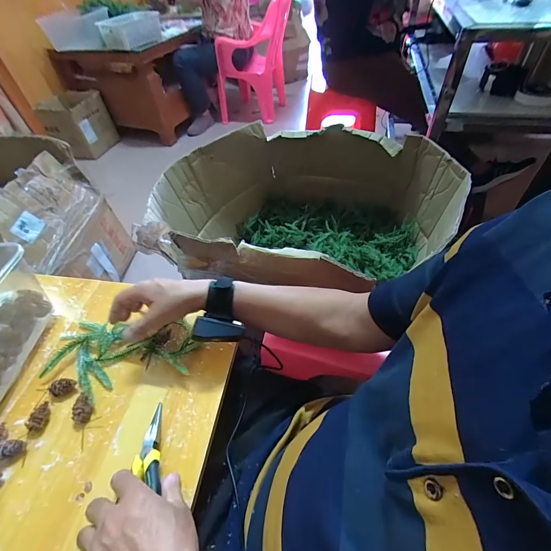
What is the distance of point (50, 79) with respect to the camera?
1.86 m

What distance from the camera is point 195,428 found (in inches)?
16.08

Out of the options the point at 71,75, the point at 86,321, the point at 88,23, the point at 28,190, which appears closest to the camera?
the point at 86,321

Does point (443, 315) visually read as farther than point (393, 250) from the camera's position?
No

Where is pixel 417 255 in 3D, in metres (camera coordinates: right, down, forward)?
(0.429, -0.061, 0.924)

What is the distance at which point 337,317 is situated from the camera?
0.42 m

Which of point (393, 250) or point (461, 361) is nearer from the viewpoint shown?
point (461, 361)

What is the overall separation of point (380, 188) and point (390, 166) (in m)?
0.09

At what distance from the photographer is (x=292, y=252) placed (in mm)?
613

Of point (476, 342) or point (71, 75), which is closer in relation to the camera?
point (476, 342)

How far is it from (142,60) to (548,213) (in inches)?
84.75

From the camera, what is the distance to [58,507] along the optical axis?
14.05 inches

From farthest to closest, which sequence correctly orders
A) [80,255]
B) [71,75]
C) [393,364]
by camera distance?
[71,75] > [80,255] > [393,364]

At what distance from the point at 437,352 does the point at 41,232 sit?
105.8cm

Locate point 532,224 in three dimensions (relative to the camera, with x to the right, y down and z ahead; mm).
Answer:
(199, -40, 238)

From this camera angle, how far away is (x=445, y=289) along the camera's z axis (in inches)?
11.10

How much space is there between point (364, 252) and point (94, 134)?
1.86 meters

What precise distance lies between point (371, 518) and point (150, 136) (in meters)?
2.21

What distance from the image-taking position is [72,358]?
0.48 metres

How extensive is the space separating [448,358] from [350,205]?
94.2 cm

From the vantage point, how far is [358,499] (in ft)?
0.86

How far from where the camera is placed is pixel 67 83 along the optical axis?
77.86 inches

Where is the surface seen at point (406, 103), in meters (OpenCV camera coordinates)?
(0.528, -0.693, 1.238)
